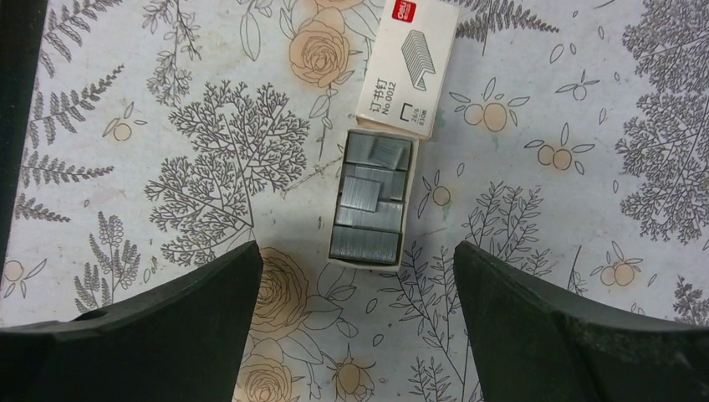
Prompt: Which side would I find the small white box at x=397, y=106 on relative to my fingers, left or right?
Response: right

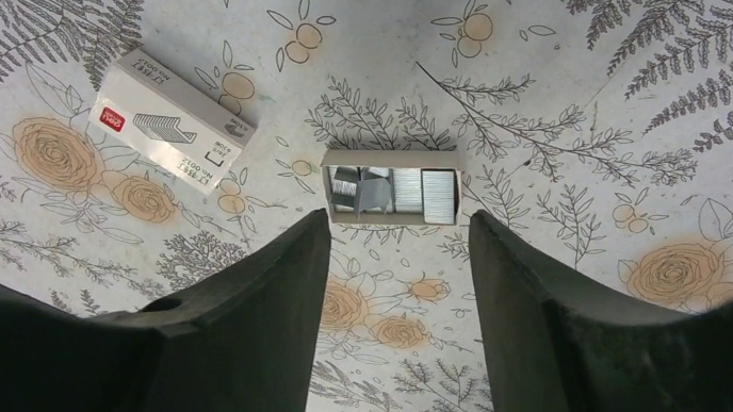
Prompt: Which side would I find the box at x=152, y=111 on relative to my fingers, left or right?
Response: left

